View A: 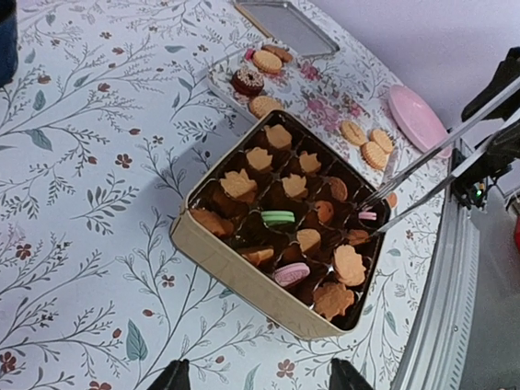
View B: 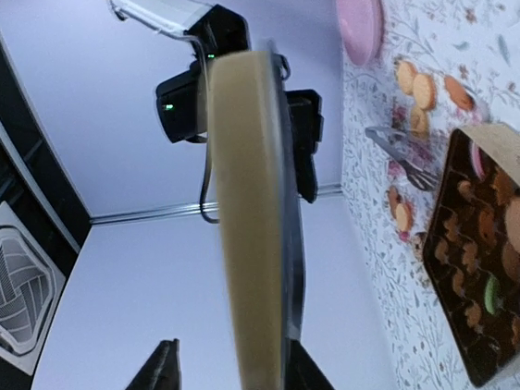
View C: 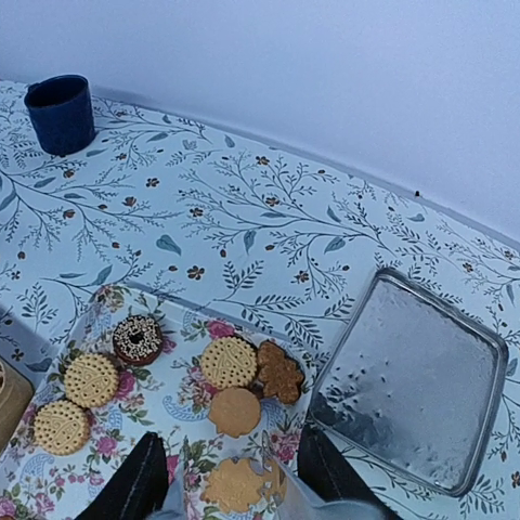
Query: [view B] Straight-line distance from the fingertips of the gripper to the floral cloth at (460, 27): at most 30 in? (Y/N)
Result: Y
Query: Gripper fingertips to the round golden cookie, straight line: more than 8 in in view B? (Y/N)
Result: Y
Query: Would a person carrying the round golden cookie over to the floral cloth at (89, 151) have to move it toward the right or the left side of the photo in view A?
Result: left
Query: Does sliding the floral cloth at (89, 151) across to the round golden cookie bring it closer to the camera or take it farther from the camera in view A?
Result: farther
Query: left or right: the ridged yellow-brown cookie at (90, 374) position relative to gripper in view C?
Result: left
